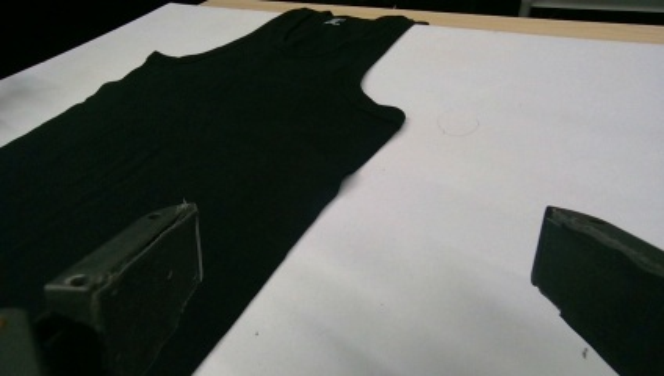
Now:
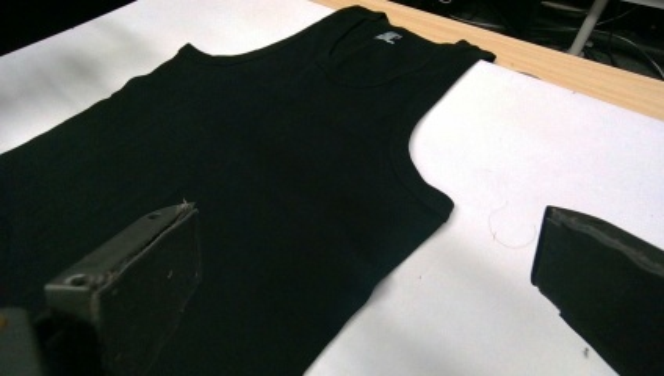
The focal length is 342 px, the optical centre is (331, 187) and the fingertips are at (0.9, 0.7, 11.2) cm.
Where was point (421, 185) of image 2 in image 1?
[376, 106]
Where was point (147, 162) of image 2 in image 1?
[124, 137]
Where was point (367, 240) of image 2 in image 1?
[332, 151]
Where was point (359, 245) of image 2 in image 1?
[326, 155]
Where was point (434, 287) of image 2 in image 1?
[397, 174]
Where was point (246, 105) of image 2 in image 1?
[213, 84]
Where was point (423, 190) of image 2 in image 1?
[378, 110]
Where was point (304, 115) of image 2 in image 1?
[266, 81]
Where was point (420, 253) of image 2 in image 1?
[381, 153]
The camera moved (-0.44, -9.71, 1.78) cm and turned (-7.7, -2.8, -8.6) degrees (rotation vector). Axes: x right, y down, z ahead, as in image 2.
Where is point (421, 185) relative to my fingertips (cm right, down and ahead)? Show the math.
In image 1: (376, 106)
Lens distortion: small
With the camera's turn undone = (376, 106) rotated by (7.7, 2.8, 8.6) degrees = (411, 64)
Shift in y = 64 − 185 = -121 px
Pixels from centre = 64 − 187 = -123 px
Depth = (focal length × move down − pixels from centre × move ahead) ÷ shift = (342 × (-9.71) − (-123) × 1.78) ÷ (-121) = (-3320.82 − (-218.94)) ÷ (-121) = -3101.88 ÷ (-121) = 25.6 cm
Right of the camera = (x − centre x) × depth ÷ focal length = (421 − 331) × 25.6 ÷ 342 = 6.7 cm
Down from the camera = (y − centre y) × depth ÷ focal length = (185 − 187) × 25.6 ÷ 342 = -0.1 cm
Offset = (right, down, depth) − fingertips = (6.7, -0.1, 25.6) − (0.9, 0.7, 11.2) = (5.8, -0.8, 14.4) cm
Between the fingers? no
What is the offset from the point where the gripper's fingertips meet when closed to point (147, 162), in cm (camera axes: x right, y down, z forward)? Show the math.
In image 1: (124, 137)
Lens distortion: small
With the camera's turn undone = (124, 137) rotated by (7.7, 2.8, 8.6) degrees = (153, 61)
Shift in y = 61 − 162 = -101 px
Pixels from centre = 61 − 187 = -126 px
Depth = (focal length × move down − pixels from centre × move ahead) ÷ shift = (342 × (-9.71) − (-126) × 1.78) ÷ (-101) = (-3320.82 − (-224.28)) ÷ (-101) = -3096.54 ÷ (-101) = 30.7 cm
Right of the camera = (x − centre x) × depth ÷ focal length = (147 − 331) × 30.7 ÷ 342 = -16.5 cm
Down from the camera = (y − centre y) × depth ÷ focal length = (162 − 187) × 30.7 ÷ 342 = -2.2 cm
Offset = (right, down, depth) − fingertips = (-16.5, -2.2, 30.7) − (0.9, 0.7, 11.2) = (-17.4, -2.9, 19.5) cm
Between the fingers? no
